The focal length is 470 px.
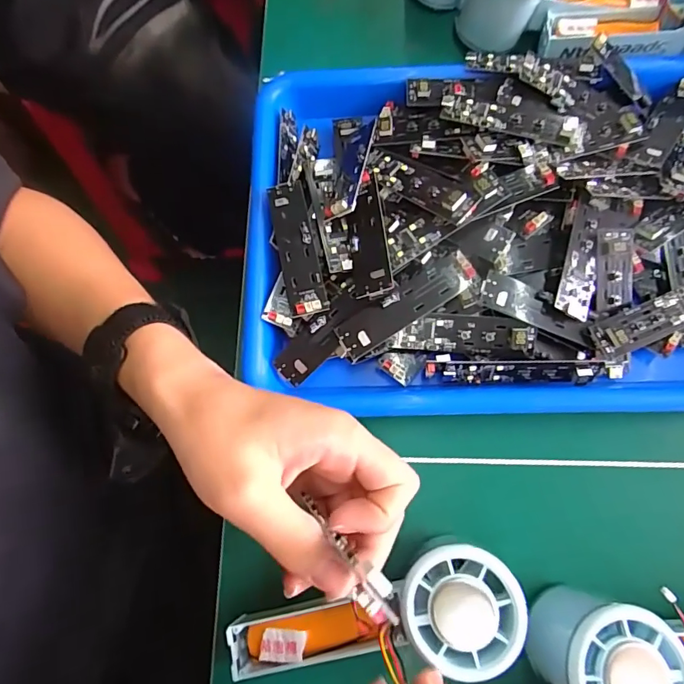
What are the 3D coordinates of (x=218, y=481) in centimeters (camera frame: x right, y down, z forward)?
(-5.3, 5.9, 19.9)

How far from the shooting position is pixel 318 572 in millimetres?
197

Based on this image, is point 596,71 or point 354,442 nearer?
point 354,442

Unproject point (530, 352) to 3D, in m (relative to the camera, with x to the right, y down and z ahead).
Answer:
(0.118, 0.007, 0.292)

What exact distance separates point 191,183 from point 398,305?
1.854 feet

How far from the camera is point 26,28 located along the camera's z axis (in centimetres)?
48.2

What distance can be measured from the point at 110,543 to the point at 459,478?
0.767 ft

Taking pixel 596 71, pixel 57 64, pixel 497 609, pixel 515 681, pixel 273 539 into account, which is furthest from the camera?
pixel 57 64

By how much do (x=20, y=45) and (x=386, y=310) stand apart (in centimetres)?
51.4

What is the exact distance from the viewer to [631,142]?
0.311 metres

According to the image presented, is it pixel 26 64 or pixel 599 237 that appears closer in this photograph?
pixel 599 237

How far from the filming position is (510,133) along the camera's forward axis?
0.996 ft

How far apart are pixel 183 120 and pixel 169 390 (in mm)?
489

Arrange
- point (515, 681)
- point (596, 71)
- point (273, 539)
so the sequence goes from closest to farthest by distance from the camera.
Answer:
1. point (273, 539)
2. point (515, 681)
3. point (596, 71)

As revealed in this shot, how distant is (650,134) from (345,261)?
22.5cm

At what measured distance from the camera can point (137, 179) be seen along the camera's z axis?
76.7 cm

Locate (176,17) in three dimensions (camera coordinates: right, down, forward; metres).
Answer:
(-0.178, -0.349, 0.504)

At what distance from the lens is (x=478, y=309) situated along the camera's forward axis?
0.287 metres

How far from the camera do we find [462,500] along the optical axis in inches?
11.58

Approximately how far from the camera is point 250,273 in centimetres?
31.5

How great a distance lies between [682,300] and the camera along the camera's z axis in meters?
0.292

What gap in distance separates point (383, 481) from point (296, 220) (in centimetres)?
18.0

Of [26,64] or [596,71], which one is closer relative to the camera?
[596,71]
